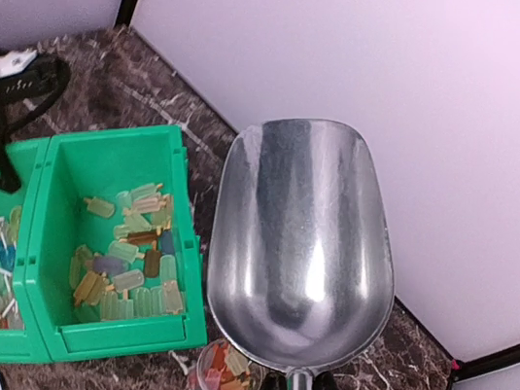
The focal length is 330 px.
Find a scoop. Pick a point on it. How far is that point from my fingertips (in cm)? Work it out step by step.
Where the fingertips would meet: pixel (298, 385), depth ≈ 9.4 cm
Scoop: pixel (300, 294), depth ≈ 9.3 cm
Ahead = object depth - fingertip depth = 9.3 - 9.4 = -0.1 cm
Right of the fingertips ≈ 0.1 cm
Down from the fingertips ≈ -3.0 cm
Total distance = √(ahead² + right² + down²) = √((-0.1)² + 0.1² + (-3.0)²) = 3.0 cm
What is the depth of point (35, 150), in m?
0.224
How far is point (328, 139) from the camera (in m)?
0.110
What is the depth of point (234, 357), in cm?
37.1
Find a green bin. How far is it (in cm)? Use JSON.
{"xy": [88, 164], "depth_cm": 25.9}
